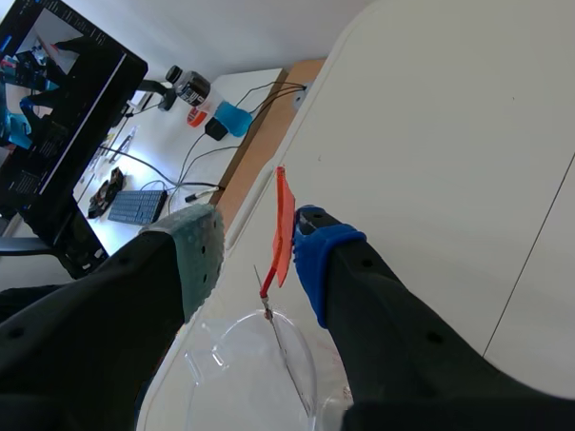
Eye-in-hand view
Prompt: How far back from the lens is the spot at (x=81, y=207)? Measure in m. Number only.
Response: 1.714

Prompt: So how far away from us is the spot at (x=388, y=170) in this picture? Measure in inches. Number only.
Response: 11.8

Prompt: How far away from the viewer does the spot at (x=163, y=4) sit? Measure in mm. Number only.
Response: 999

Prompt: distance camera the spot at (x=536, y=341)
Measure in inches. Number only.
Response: 7.4

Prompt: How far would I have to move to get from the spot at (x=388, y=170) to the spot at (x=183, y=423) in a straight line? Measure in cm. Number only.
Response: 28.7

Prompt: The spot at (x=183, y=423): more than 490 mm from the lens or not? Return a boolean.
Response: False

